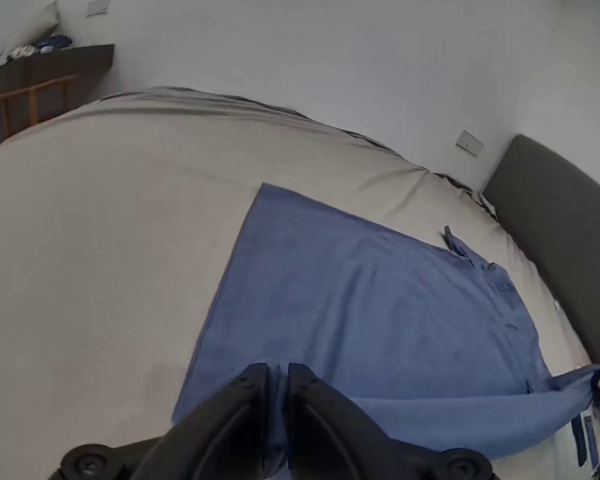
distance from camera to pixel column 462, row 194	44.6 inches
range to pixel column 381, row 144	47.5 inches
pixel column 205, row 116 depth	29.0 inches
